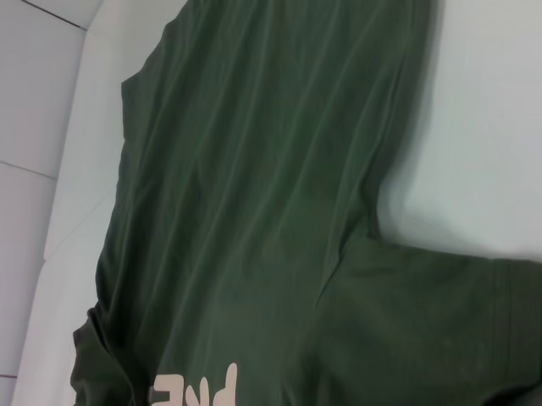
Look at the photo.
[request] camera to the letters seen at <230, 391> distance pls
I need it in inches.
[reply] Around 13.2 inches.
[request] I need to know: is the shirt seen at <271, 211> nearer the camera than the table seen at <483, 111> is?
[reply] no
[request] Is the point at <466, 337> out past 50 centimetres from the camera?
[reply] no
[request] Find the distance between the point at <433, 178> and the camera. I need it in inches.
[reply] It's 9.9 inches away.
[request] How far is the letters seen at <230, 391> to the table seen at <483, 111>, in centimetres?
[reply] Close to 22.7 centimetres.
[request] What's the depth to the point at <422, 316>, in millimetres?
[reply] Around 232 millimetres.
